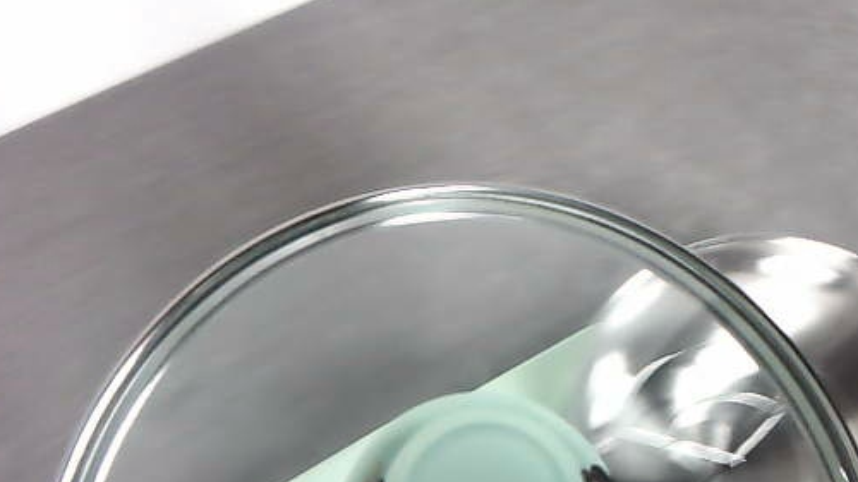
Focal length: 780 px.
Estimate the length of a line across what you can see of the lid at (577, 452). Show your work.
Actual span ≈ 15.3 cm
Endpoints: (72, 448), (856, 455)
Span in the image = √((856 - 72)² + (455 - 448)²) = 784 px
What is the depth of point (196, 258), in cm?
46.5
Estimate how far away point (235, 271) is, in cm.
16.2
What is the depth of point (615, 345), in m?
0.200
